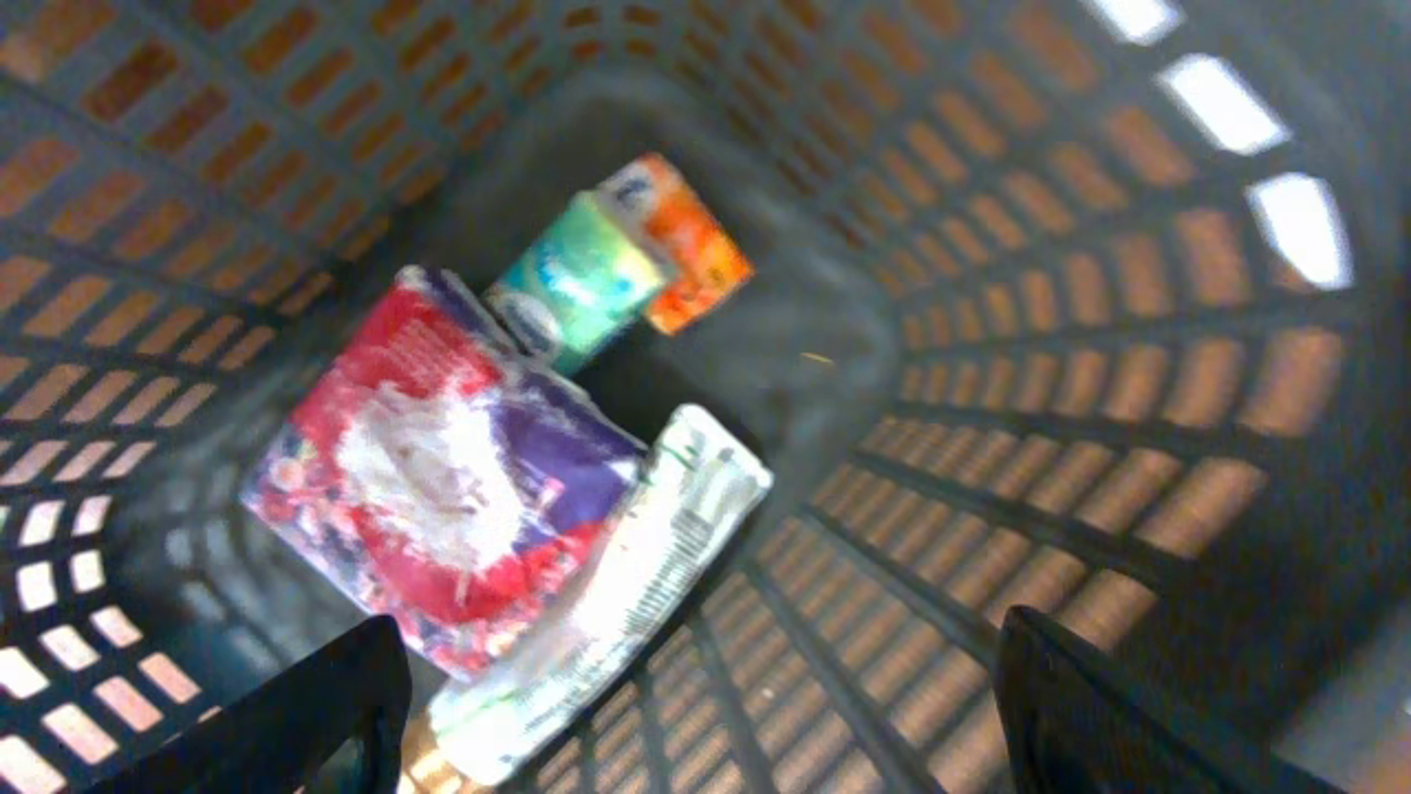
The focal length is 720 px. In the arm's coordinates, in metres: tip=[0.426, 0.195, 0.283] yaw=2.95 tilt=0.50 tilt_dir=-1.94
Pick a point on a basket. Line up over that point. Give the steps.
Basket: pixel (1050, 360)
Where the gripper would land: (657, 497)
Offset right in the picture ≈ 0.132 m
Offset up in the picture ≈ 0.053 m
Picture right, in the arm's axes = (cos(yaw), sin(yaw)) = (cos(2.95), sin(2.95)) = (-0.982, 0.190)
Picture up, in the arm's axes = (-sin(yaw), cos(yaw)) = (-0.190, -0.982)
Move = offset right · picture right + offset up · picture up = 0.132 · (-0.982, 0.190) + 0.053 · (-0.190, -0.982) = (-0.140, -0.027) m
Goal = tip + move = (0.426, 0.195) + (-0.140, -0.027) = (0.286, 0.168) m
Length of the move = √((-0.140)² + (-0.027)²) = 0.143 m
Lined up before moving (within 0.02 m)? 0.143 ≥ 0.02, so no
